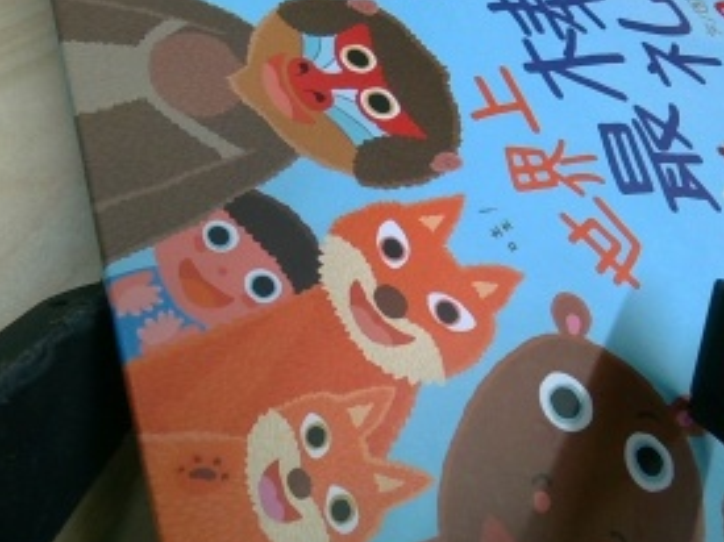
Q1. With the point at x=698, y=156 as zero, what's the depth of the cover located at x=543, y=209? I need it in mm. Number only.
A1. -23

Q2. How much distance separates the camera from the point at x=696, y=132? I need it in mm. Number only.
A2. 128

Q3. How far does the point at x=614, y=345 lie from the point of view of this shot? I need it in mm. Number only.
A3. 92

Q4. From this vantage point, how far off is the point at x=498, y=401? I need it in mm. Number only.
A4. 82

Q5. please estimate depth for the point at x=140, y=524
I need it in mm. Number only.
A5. 87

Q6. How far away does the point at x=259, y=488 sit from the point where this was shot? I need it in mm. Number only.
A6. 69

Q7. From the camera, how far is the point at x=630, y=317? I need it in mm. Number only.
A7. 95

